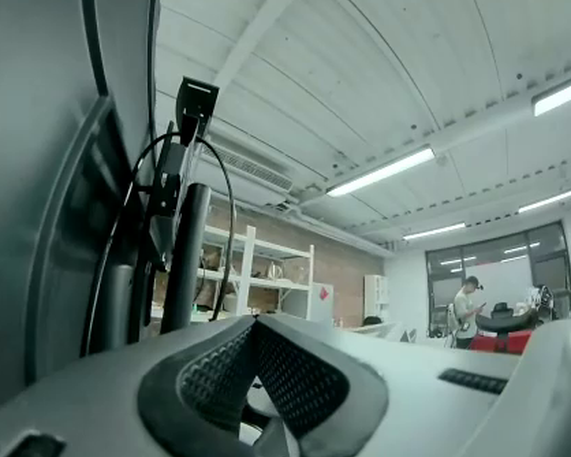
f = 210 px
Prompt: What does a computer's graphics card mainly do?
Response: It mainly produces the images that are shown on the screen.

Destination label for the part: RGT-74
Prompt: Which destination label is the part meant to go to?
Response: The part is meant to go to RGT-74.

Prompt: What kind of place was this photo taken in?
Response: An indoor workshop or lab

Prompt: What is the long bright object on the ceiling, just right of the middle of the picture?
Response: It is a long ceiling light.

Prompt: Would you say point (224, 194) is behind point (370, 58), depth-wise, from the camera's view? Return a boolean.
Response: true

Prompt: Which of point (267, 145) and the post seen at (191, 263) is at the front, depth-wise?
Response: the post seen at (191, 263)

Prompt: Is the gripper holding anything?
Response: No, the gripper doesn't appear to be holding anything.

